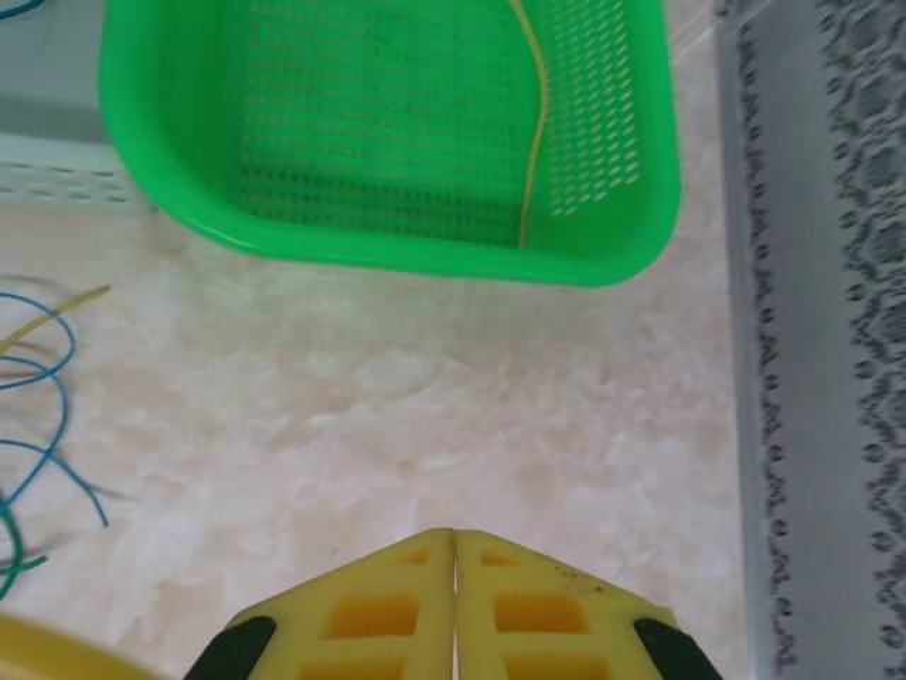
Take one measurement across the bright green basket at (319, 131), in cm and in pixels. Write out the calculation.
Physical span ~ 25.8 cm
Edges: (115, 143), (675, 143)
Span in the image = 675 - 115 = 560 px
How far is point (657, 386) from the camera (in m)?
0.384
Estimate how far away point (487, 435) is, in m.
0.332
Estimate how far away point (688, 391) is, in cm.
39.3
